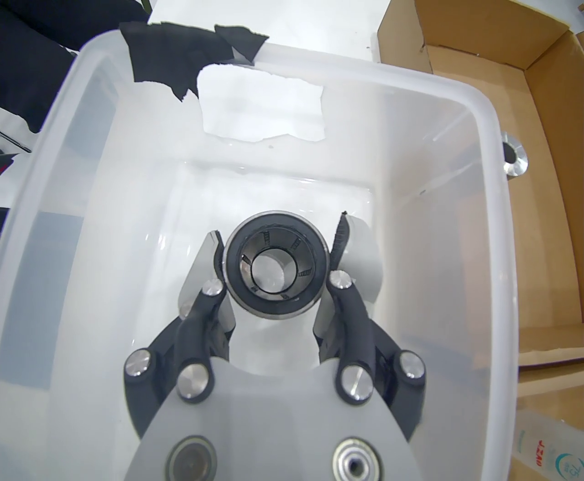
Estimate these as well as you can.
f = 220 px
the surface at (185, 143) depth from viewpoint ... 0.16 m
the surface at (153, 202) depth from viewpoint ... 0.17 m
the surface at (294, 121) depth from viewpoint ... 0.20 m
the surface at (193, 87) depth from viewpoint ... 0.11 m
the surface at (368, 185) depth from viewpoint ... 0.19 m
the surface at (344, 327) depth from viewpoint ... 0.07 m
